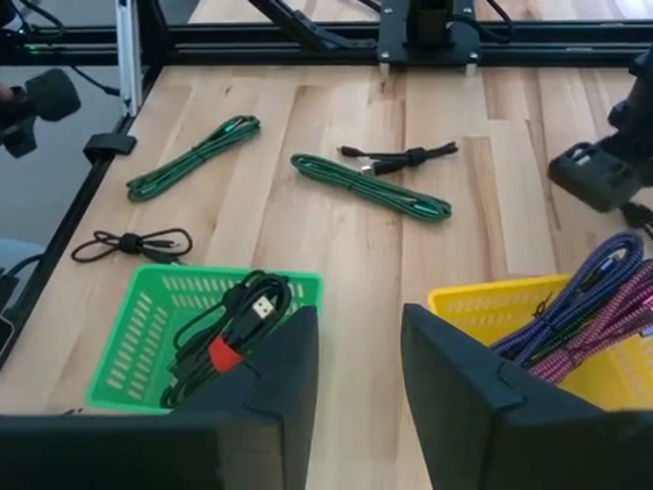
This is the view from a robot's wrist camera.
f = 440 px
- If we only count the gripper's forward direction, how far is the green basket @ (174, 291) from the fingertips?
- 23.7 cm or so.
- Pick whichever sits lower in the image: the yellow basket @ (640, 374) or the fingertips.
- The yellow basket @ (640, 374) is lower in the image.
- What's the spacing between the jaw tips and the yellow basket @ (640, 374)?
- I estimate 30.2 cm.
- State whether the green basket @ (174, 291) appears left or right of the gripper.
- The green basket @ (174, 291)? left.
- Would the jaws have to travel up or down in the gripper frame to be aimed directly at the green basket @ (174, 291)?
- You'd move down.
